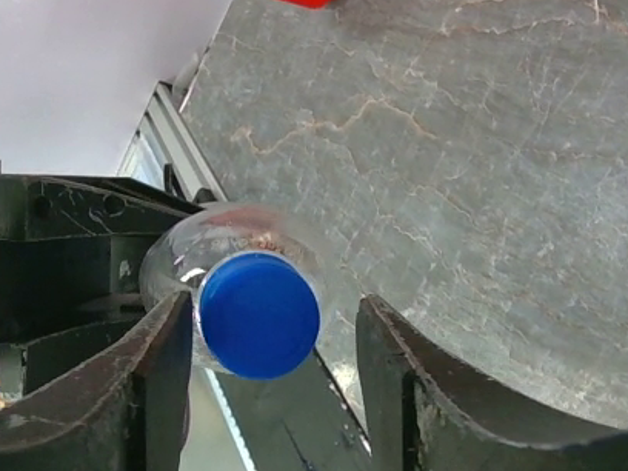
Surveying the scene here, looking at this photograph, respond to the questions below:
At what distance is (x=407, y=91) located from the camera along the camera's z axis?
43.8cm

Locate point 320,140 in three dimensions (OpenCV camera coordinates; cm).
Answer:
(0.5, -7.9, 50.5)

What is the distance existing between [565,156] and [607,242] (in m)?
0.055

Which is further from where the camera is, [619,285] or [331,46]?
[331,46]

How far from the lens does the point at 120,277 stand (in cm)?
24.7

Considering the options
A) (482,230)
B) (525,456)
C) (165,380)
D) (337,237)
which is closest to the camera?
(525,456)

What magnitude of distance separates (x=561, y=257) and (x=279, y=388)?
25.5 cm

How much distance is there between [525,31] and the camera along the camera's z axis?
0.372 m

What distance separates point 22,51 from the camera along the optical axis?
67.9 cm

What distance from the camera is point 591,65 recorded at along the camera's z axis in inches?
13.32

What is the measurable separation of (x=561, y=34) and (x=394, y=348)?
0.310m

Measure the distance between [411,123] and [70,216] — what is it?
0.281 meters

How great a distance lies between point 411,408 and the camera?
9.1cm

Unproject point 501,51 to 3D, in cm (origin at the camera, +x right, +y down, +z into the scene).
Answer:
(11.7, -11.5, 38.3)

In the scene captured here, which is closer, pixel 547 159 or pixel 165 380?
pixel 165 380

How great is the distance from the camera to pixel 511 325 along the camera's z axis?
13.81 inches

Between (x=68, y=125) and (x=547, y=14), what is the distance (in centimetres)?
61.1

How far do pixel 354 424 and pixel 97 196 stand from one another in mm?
279

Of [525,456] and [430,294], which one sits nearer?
[525,456]

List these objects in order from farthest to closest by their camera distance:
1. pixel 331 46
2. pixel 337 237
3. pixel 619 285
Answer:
pixel 331 46
pixel 337 237
pixel 619 285

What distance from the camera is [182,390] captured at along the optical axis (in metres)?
0.132

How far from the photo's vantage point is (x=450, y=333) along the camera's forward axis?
382mm

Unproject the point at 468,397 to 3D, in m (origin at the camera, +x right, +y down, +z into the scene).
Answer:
(0.021, 0.023, 0.085)
